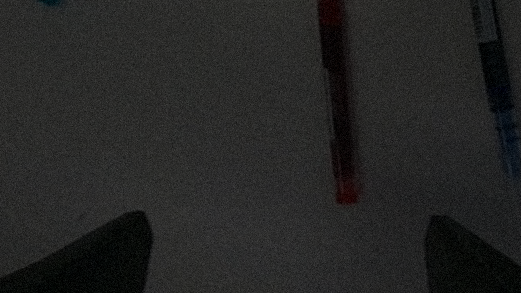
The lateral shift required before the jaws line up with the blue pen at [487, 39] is 7.3 cm to the right.
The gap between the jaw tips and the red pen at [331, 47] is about 11.7 cm.
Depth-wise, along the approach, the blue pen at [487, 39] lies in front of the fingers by 10.2 cm.
